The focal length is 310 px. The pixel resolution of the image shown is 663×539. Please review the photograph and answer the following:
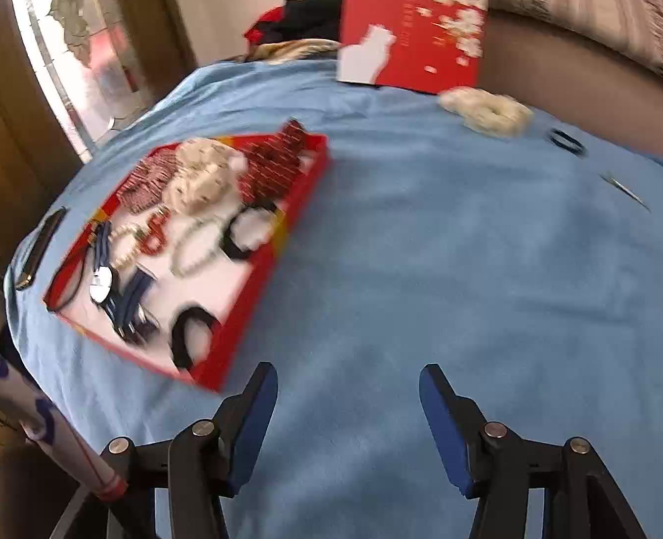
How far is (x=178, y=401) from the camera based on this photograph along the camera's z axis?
16.8 cm

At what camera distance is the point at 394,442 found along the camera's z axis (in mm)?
141

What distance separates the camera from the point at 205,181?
0.849 feet

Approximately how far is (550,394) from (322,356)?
0.484 feet

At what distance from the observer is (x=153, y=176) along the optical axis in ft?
0.974

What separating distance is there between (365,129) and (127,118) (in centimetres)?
98.1

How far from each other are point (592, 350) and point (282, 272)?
9.38 inches

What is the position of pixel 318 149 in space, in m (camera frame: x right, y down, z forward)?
(-0.014, -0.115, 0.275)

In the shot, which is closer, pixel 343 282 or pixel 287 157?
pixel 343 282

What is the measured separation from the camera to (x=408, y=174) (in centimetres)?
27.5

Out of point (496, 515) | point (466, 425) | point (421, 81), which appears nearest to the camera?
point (496, 515)

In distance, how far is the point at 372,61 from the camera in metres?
0.419

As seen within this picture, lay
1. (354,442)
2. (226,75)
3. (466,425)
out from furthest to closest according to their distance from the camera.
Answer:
(226,75) > (354,442) > (466,425)

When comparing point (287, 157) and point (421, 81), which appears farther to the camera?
point (421, 81)

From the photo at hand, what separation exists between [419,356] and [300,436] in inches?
3.30

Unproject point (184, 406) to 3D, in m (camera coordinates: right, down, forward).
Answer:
(-0.097, 0.087, 0.166)

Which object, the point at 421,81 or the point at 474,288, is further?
the point at 421,81

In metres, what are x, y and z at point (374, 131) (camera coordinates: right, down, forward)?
(0.049, -0.166, 0.335)

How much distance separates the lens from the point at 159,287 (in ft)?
0.744

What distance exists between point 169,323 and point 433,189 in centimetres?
24.9

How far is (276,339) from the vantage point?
0.628 ft

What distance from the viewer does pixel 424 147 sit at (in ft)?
0.984

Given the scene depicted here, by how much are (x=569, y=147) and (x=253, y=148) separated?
391mm
